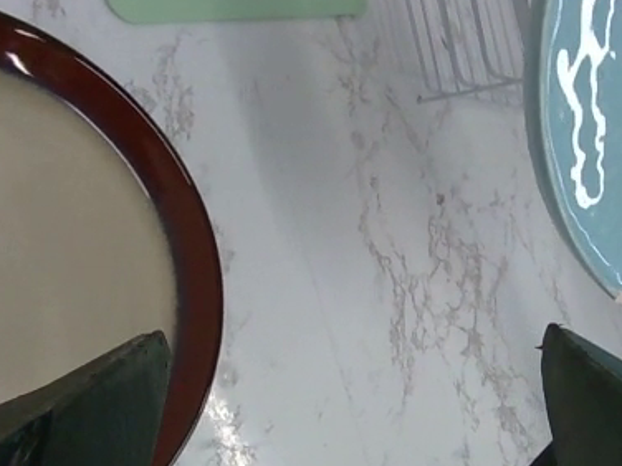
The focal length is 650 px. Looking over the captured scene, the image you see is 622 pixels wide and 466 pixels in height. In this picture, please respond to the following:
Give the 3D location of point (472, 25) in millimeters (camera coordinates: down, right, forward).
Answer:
(-195, 152, 609)

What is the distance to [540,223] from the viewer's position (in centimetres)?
62.0

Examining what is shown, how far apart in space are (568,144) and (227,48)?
0.744ft

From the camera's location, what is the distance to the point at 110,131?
289 millimetres

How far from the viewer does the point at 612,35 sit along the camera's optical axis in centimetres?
21.1

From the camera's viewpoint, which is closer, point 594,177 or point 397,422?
point 594,177

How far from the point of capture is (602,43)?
0.689 ft

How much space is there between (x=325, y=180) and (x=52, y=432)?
1.069ft

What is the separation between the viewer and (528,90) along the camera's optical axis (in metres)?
0.203

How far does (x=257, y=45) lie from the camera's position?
1.298ft

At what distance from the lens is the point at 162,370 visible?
0.480 ft

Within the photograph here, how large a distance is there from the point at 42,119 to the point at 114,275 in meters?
0.071

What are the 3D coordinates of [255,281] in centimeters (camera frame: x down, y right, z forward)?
(2.7, -2.9, 35.3)

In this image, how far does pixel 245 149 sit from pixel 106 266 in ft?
0.377

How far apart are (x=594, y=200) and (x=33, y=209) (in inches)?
8.70

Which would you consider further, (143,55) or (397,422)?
(397,422)

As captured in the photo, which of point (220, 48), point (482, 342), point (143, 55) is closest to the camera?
point (143, 55)

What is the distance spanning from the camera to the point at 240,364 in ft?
1.095

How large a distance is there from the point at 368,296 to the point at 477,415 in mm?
142

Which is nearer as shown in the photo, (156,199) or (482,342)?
(156,199)

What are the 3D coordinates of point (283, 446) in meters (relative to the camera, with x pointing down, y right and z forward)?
(0.113, -0.014, 0.340)

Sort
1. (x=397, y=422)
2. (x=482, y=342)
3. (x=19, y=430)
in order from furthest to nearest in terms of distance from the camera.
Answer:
(x=482, y=342), (x=397, y=422), (x=19, y=430)

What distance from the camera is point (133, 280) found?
0.945ft
